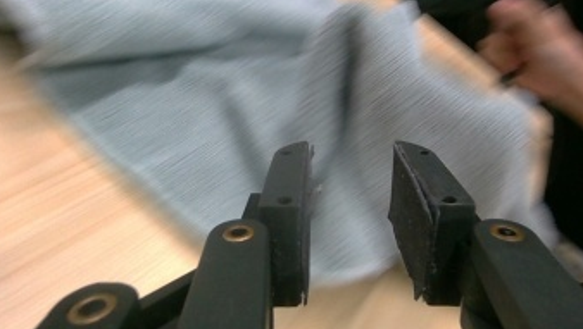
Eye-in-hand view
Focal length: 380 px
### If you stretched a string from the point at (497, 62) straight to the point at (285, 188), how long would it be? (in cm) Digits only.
37

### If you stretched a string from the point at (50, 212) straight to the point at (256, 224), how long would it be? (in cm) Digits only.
13

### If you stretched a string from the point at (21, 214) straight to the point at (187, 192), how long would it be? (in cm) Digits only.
7

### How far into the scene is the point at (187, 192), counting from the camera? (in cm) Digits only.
20

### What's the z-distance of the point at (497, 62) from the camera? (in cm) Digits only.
36

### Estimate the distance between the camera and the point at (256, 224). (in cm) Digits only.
7

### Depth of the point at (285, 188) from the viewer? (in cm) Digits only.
8

